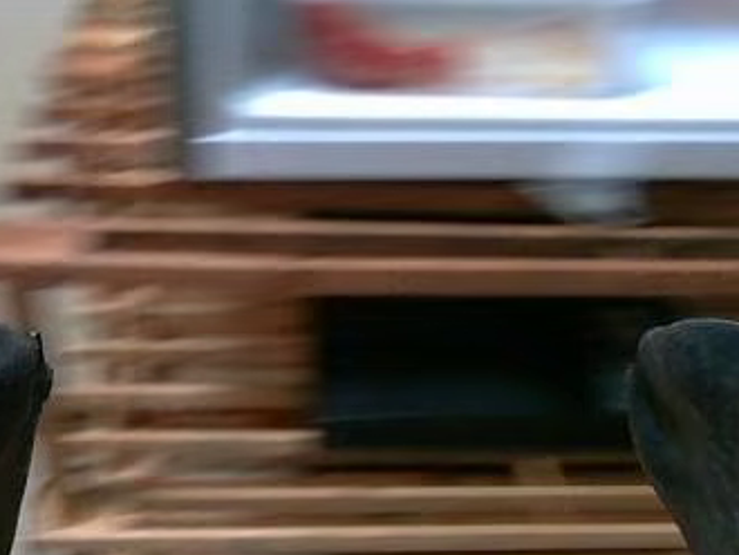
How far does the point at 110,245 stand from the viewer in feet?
1.296

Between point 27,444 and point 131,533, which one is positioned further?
point 131,533

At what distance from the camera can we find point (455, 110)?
16.90 inches

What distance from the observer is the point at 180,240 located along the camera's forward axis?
0.397 meters

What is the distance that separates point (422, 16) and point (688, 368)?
0.363 m

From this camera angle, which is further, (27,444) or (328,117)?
(328,117)

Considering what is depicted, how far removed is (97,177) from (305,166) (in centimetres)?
10.5

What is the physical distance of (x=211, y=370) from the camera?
0.708 m

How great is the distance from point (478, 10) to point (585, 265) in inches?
5.21

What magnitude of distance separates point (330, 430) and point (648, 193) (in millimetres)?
235

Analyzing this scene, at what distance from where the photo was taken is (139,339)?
73.7 cm

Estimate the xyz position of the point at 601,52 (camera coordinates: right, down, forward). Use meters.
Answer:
(0.110, -0.108, 0.445)

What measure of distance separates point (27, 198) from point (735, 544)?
15.53 inches

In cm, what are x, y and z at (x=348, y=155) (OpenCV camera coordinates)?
(-1.0, -5.7, 42.3)

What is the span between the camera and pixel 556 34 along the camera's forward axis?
440mm

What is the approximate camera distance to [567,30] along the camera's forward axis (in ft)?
1.447

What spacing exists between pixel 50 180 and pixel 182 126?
0.078 m

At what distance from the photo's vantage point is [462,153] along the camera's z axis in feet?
1.408

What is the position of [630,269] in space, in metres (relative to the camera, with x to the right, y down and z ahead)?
(0.113, -0.003, 0.406)

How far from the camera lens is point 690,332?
0.314 feet
